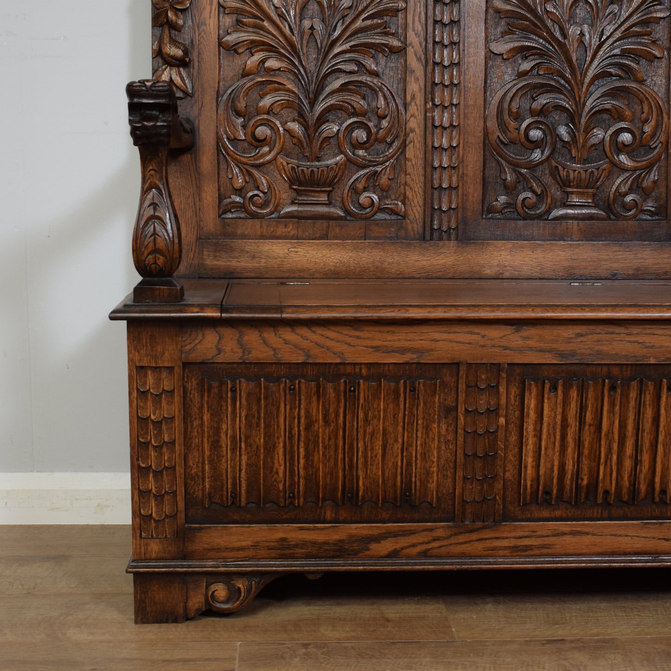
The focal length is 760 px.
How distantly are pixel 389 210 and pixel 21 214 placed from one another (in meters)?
0.98

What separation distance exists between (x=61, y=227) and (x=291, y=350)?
891 millimetres

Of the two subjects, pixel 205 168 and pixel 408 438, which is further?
pixel 205 168

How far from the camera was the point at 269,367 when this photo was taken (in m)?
1.53

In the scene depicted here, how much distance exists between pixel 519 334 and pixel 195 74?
102 centimetres

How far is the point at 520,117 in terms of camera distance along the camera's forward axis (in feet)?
6.35

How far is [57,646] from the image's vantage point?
149 centimetres

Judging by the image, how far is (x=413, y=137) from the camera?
1915mm

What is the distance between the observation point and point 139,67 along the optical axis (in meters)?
1.98

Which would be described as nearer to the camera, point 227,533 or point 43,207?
point 227,533

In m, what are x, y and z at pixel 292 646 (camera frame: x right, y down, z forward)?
(-0.08, 0.61, 1.50)

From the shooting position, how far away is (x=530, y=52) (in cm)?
192

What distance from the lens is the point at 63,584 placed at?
5.73ft

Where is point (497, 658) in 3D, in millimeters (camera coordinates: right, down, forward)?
(311, 621, 1461)

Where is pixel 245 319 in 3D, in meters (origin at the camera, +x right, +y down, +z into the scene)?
(-0.17, -0.03, 1.48)

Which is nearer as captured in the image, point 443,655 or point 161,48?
point 443,655

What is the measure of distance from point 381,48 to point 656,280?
90cm

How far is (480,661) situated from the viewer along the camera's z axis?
1.45 metres

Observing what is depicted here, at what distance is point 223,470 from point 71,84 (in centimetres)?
112

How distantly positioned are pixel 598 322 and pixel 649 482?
363 mm

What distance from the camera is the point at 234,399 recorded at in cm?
152
